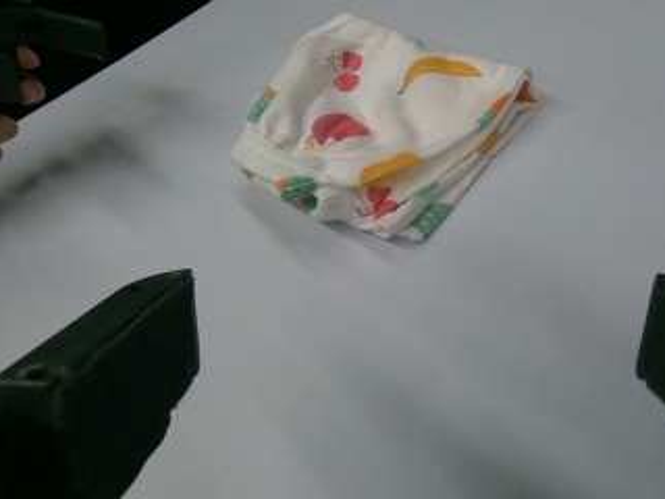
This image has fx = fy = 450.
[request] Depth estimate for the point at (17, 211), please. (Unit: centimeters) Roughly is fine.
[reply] 36
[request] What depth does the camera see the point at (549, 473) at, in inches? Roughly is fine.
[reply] 5
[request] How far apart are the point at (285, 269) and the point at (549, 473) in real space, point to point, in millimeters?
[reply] 136
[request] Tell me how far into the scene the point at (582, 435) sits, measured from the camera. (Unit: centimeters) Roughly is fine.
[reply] 13
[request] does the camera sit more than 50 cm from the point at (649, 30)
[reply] no
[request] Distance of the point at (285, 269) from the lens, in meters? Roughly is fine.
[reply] 0.22
